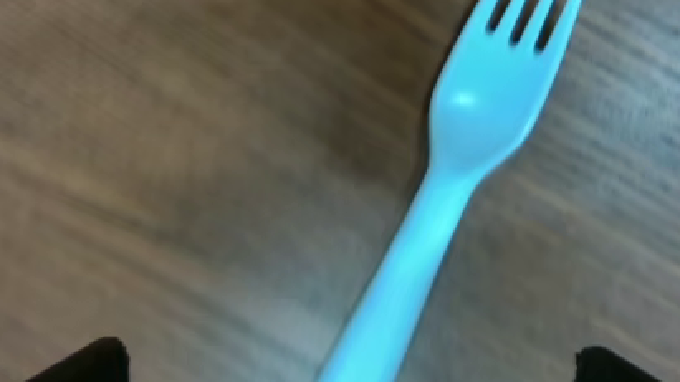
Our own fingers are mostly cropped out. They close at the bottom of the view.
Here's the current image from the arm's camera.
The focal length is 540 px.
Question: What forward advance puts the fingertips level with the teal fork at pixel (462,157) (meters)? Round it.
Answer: 0.05 meters

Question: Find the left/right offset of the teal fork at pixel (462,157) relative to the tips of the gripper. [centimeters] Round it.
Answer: right 3 centimeters

